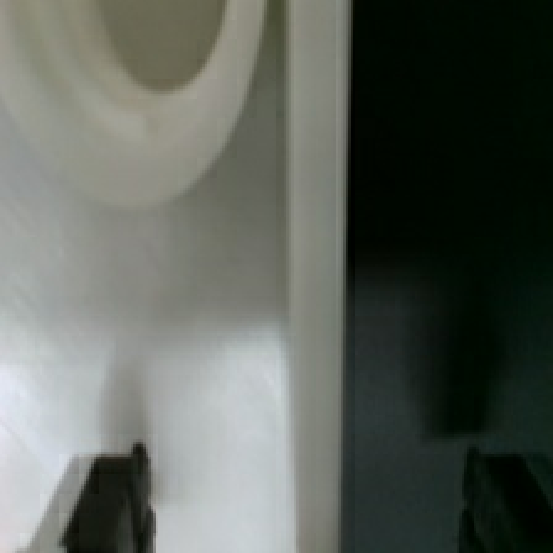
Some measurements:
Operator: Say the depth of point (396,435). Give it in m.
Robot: 0.103 metres.
